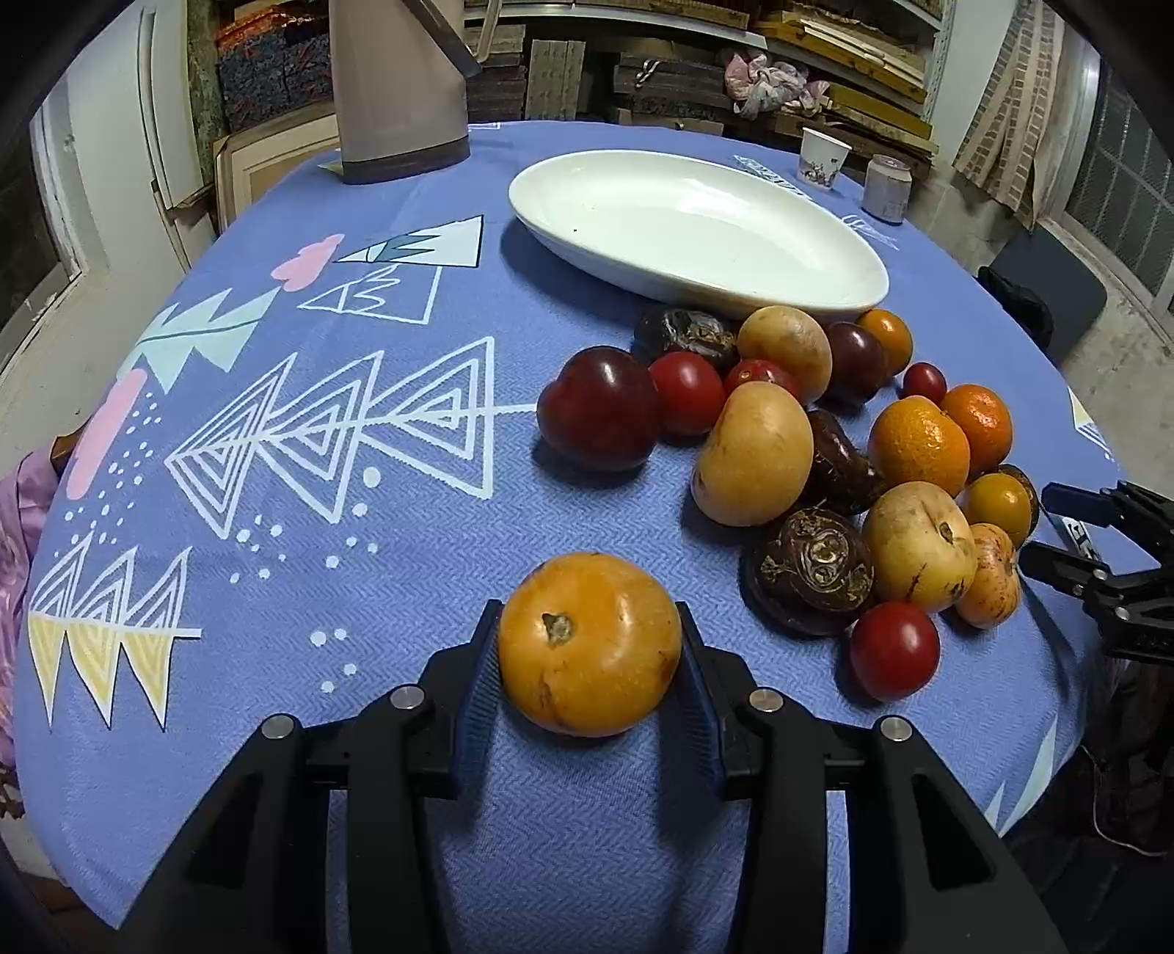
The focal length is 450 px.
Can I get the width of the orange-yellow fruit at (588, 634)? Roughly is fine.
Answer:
roughly 0.04 m
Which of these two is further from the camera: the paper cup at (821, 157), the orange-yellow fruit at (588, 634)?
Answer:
the paper cup
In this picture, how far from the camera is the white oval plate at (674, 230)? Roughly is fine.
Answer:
roughly 0.27 m
